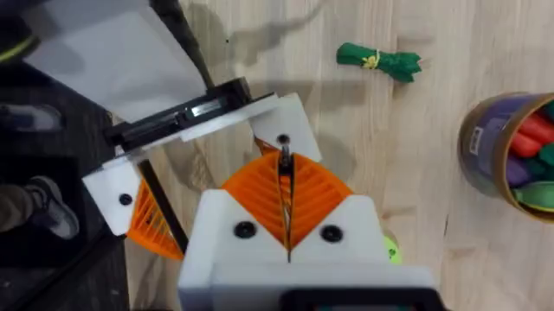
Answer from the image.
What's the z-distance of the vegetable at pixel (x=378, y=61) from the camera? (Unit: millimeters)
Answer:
377 mm.
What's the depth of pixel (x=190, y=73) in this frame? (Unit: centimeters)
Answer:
19.2 cm.
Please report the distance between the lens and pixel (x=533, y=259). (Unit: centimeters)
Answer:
44.8 cm.
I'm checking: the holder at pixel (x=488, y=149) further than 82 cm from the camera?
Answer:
No.
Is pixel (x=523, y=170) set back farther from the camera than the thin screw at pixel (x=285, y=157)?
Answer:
Yes.
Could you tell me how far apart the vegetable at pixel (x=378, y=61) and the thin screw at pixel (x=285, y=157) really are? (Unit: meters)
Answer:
0.246 m.
